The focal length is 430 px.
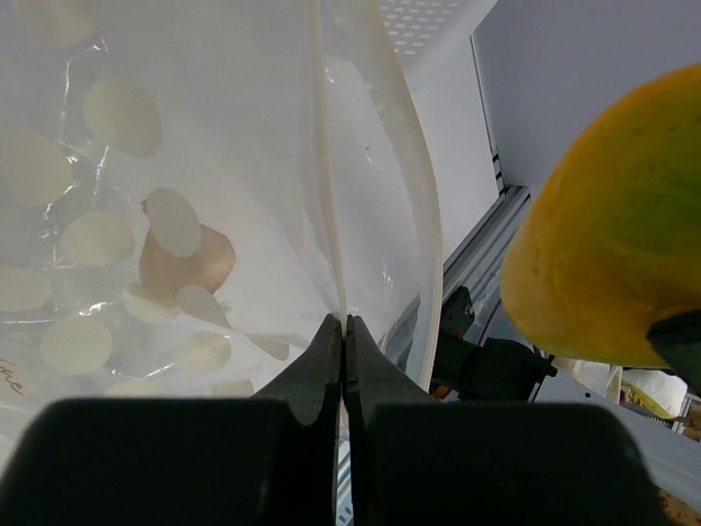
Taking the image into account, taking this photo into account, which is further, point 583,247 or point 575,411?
point 583,247

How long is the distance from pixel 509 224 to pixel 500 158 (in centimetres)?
10.1

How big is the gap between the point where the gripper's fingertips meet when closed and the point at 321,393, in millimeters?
70

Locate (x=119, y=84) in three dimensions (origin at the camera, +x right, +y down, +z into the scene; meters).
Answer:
(-0.147, -0.115, 0.267)

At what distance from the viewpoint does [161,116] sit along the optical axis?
0.945 feet

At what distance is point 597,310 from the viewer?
0.133 metres

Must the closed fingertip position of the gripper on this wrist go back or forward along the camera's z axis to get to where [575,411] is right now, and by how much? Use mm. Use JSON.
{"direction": "back", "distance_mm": 116}

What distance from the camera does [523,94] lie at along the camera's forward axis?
1.866 feet

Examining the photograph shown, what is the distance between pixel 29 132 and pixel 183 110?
3.69 inches

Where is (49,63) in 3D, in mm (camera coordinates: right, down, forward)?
(-168, -113, 234)

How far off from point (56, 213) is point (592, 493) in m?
0.305

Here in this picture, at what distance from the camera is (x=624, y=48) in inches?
18.37

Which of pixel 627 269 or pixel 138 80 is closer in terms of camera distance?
pixel 627 269

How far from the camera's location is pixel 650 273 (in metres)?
0.119

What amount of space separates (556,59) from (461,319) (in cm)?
34.8

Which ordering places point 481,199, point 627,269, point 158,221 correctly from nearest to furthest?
point 627,269, point 158,221, point 481,199

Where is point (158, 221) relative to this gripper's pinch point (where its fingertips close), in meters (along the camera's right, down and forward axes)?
(-0.134, -0.051, 0.148)

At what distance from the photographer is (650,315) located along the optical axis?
12.5cm

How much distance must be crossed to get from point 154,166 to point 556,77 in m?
0.488

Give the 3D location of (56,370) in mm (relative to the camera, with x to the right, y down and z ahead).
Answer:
(-193, 68, 275)

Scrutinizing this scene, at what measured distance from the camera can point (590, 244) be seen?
0.129 m

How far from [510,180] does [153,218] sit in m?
0.559

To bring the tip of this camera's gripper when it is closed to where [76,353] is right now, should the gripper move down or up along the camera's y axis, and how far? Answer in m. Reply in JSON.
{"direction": "down", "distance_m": 0.038}

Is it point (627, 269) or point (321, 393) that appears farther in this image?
point (627, 269)

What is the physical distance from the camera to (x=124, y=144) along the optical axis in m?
0.276

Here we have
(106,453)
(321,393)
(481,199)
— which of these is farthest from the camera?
(481,199)

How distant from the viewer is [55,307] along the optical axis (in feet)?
0.881
